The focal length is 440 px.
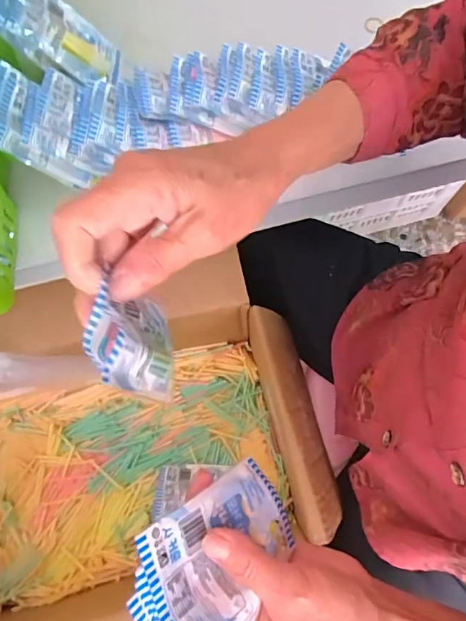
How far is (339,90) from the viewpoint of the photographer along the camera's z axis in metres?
0.267

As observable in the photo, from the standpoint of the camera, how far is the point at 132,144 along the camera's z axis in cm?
39.0

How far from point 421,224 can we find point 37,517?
3.627ft

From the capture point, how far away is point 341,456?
587 mm

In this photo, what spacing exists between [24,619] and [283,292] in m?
0.473

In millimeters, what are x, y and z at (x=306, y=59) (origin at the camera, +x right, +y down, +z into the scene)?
(72, -244, 423)

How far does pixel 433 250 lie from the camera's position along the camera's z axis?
117.0cm

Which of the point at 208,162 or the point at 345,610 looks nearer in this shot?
the point at 208,162

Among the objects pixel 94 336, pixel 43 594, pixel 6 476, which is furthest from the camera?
pixel 6 476

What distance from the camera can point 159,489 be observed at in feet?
1.948

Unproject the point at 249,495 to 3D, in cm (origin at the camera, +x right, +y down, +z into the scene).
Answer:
(1.1, 11.6, 27.6)

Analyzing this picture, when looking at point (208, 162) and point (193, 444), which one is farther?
point (193, 444)

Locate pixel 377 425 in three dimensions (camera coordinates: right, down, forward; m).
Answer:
(0.132, 0.104, 0.390)

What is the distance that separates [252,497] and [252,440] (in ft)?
1.123

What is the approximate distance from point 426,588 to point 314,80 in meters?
0.549

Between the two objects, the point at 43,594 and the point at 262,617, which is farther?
the point at 43,594

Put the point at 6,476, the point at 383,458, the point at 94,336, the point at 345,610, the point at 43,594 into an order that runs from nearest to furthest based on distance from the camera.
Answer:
the point at 94,336 < the point at 345,610 < the point at 383,458 < the point at 43,594 < the point at 6,476

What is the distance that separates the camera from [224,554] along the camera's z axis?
240 millimetres

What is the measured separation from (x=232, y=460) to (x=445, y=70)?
51.4 cm

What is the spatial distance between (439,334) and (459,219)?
1.012 m

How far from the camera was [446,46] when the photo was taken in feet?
0.901

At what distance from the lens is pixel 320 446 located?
0.516 meters

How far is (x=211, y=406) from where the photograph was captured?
0.630 meters
